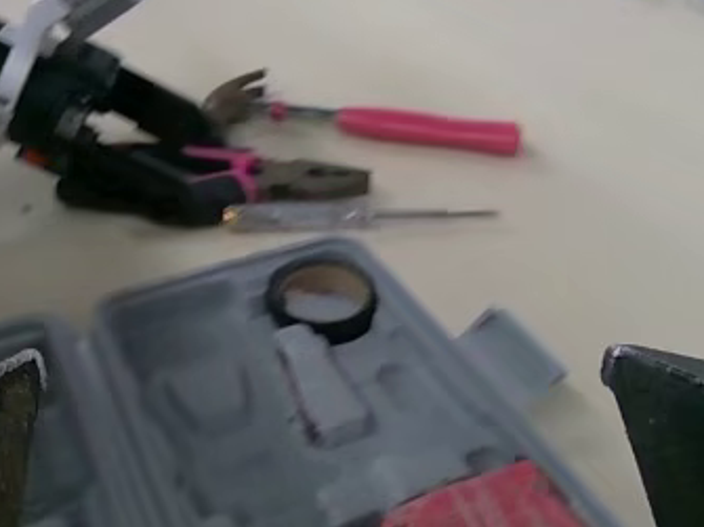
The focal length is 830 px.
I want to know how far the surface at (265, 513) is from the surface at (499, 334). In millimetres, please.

About 113 millimetres, straight-line.

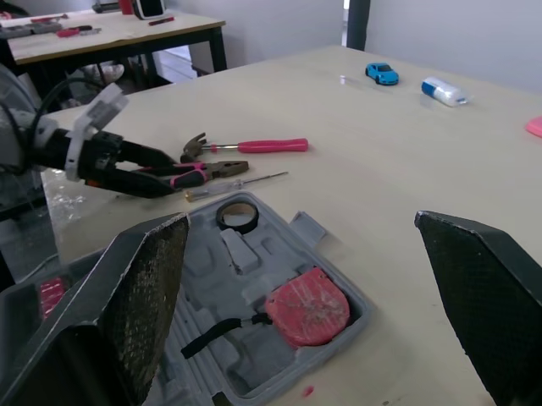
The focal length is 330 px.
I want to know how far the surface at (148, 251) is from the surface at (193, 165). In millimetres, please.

About 374 millimetres, straight-line.

